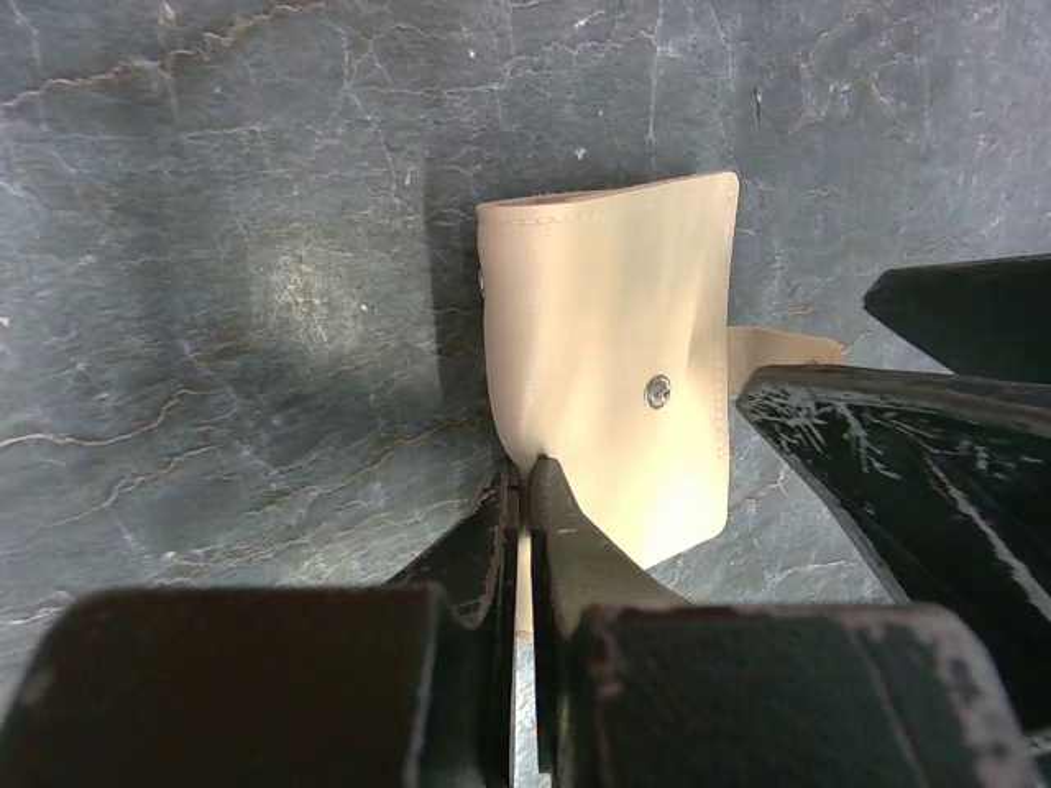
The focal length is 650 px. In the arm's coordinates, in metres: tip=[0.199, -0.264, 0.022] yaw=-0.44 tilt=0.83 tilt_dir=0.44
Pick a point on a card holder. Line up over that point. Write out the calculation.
Card holder: pixel (608, 345)
Spot straight below the gripper: (494, 462)
Error right in the picture ≈ 0.018 m
Error up in the picture ≈ 0.030 m
Picture right, in the arm's axes = (cos(yaw), sin(yaw)) = (cos(-0.44), sin(-0.44)) = (0.905, -0.426)
Picture up, in the arm's axes = (-sin(yaw), cos(yaw)) = (0.426, 0.905)
Move = error right × picture right + error up × picture up = 0.018 × (0.905, -0.426) + 0.030 × (0.426, 0.905) = (0.029, 0.019) m
New position = tip + move = (0.199, -0.264) + (0.029, 0.019) = (0.228, -0.245) m
Length of the move = √(0.029² + 0.019²) = 0.035 m
Lined up to begin with (within 0.02 m)? 0.035 ≥ 0.02, so no
